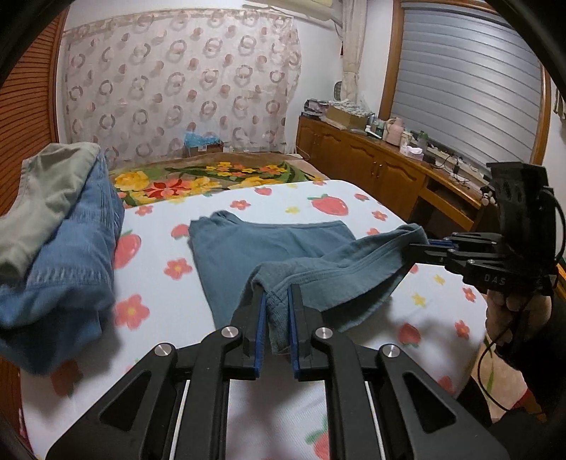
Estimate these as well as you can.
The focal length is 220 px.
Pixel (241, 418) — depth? 12.7 cm
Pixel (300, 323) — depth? 8.4 cm
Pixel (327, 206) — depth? 39.4 cm
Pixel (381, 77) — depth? 141.2 cm
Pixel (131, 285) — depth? 20.7 cm
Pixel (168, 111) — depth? 146.6 cm
